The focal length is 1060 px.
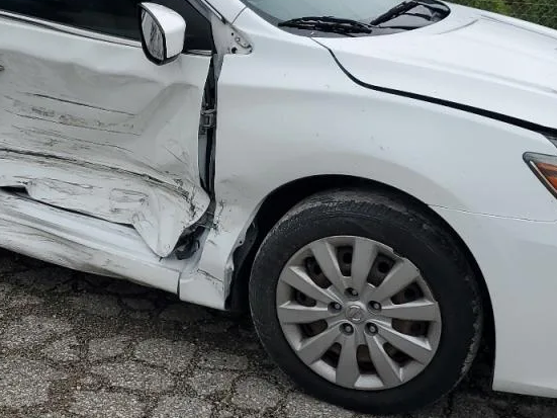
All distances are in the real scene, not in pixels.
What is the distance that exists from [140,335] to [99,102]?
840 mm

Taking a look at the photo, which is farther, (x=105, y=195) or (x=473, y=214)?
(x=105, y=195)

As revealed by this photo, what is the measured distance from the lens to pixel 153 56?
10.5 ft

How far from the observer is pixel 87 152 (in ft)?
11.7

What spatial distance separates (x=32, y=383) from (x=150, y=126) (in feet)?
2.96

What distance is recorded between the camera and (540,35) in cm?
401

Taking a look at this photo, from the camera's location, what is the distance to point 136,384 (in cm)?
340

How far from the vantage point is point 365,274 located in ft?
10.3

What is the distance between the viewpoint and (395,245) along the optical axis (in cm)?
308

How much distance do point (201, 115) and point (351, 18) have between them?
2.28 ft

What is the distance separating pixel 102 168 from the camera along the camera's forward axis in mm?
3566

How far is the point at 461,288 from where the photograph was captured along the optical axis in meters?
3.06

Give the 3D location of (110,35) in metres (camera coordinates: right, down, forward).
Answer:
(-0.55, -0.57, 3.43)

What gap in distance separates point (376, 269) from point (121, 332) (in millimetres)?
1048

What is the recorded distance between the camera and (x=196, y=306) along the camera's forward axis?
4.05 metres

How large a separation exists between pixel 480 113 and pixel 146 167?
1.11 m

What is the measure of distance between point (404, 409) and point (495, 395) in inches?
18.3

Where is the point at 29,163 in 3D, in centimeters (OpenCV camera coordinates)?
(-87, -16, 366)

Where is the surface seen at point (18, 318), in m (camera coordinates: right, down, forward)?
(-0.93, 0.39, 3.74)
